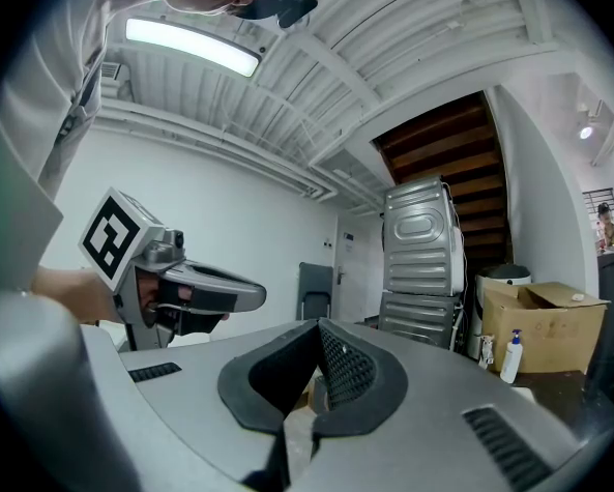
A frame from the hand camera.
[INFO] the surface at (220,215)/the surface at (366,248) farther from lens: surface at (366,248)
[INFO] dist the surface at (366,248) to the surface at (220,215) (centimetres): 282
[INFO] distance from camera to the surface at (379,279) (centimetres): 347
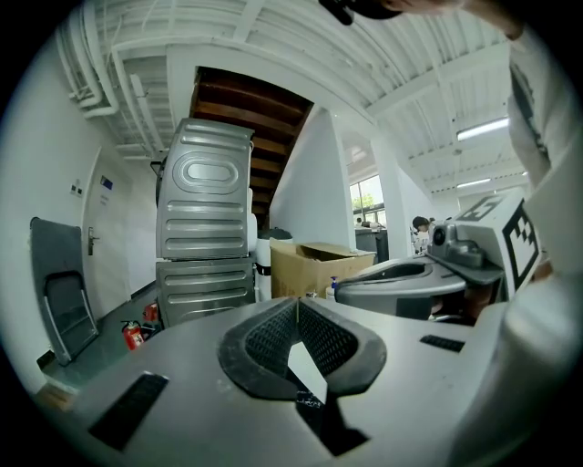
[INFO] the surface at (361,117)/the surface at (193,119) farther from lens: surface at (361,117)
[INFO] dist the surface at (204,247) to the surface at (333,172) (centimetres): 118
[INFO] distance from camera to the surface at (309,191) (centimetres): 149
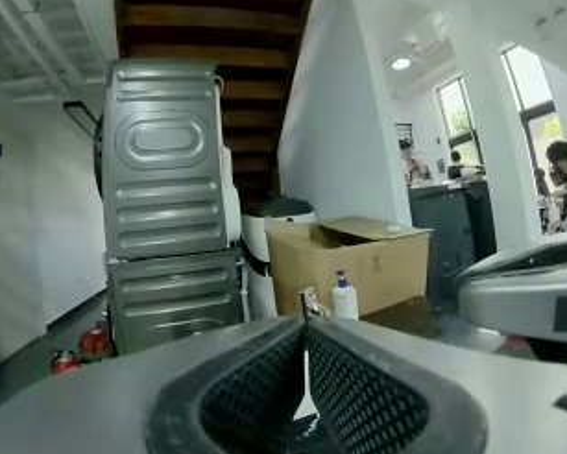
[INFO] the surface at (193,174)/the surface at (488,213) farther from lens: surface at (488,213)
[INFO] dist the surface at (381,355) to the surface at (488,213) (centimetres): 206
[INFO] distance from camera to the surface at (287,137) (centimetres): 241
